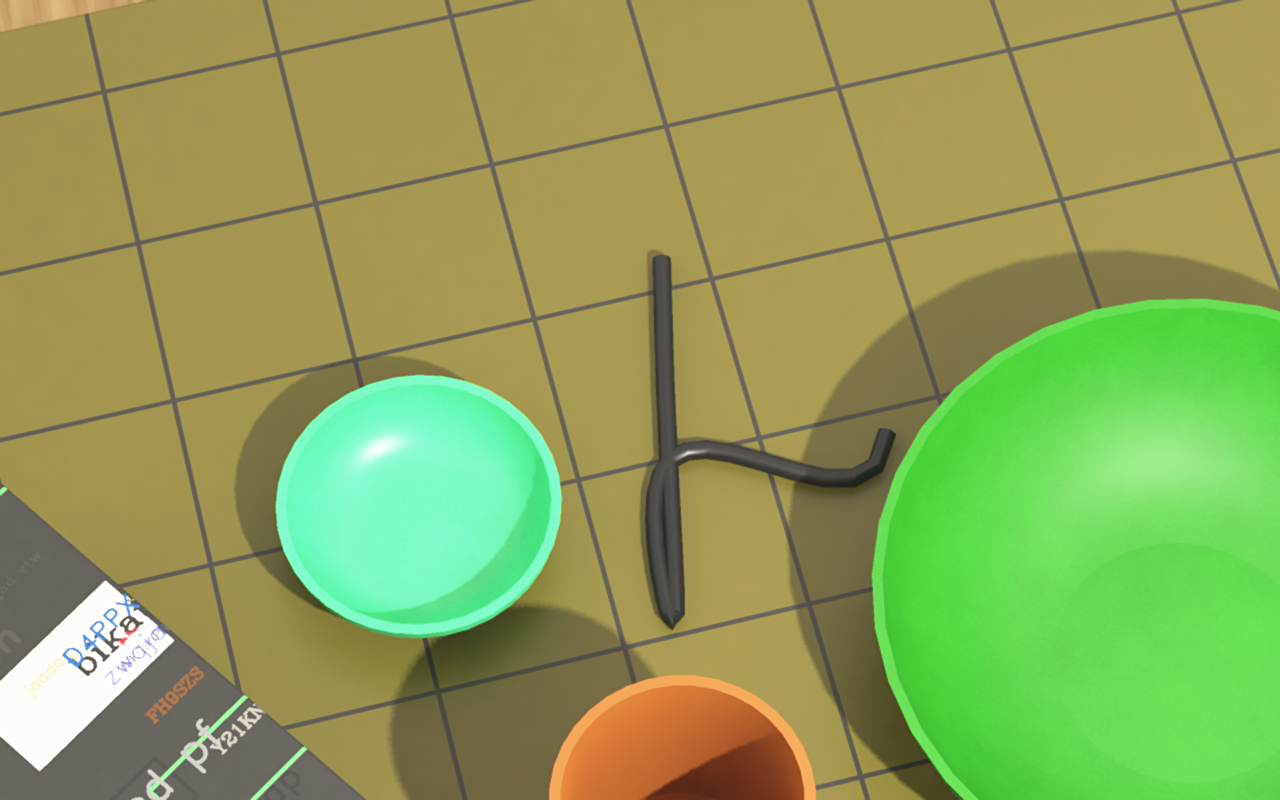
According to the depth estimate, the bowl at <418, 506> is 1.197 m from the camera.
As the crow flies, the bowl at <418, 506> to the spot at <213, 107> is 0.161 m.
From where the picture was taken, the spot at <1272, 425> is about 1.189 m away.
